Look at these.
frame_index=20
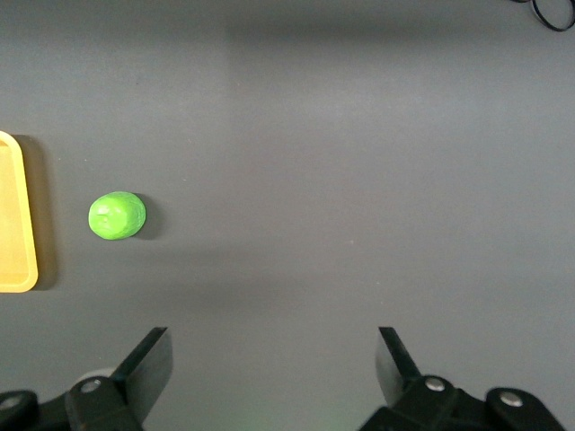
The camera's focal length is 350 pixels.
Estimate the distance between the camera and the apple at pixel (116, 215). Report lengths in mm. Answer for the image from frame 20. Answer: approx. 516 mm
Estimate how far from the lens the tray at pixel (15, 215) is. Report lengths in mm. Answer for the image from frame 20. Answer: approx. 584 mm
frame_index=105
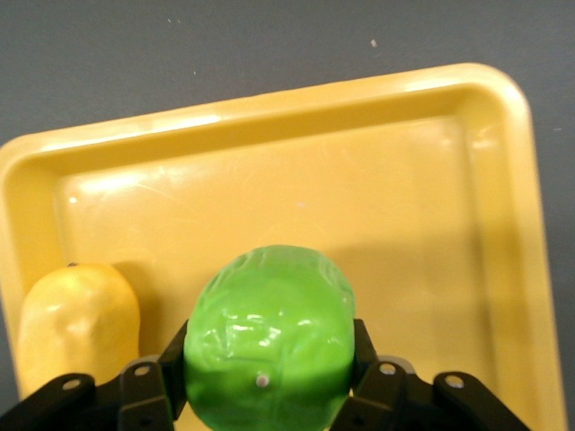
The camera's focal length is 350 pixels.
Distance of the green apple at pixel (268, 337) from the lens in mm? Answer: approx. 117 mm
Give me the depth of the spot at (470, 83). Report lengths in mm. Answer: approx. 203 mm
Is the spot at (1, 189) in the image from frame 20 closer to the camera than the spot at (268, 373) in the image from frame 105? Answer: no
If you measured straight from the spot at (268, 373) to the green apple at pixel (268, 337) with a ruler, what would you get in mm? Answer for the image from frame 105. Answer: approx. 12 mm
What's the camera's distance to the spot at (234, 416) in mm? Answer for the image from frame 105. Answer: approx. 118 mm
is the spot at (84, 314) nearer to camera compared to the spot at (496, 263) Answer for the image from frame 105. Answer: yes
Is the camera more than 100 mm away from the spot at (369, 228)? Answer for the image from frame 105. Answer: yes
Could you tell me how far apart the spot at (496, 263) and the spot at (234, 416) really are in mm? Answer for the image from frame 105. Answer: approx. 190 mm
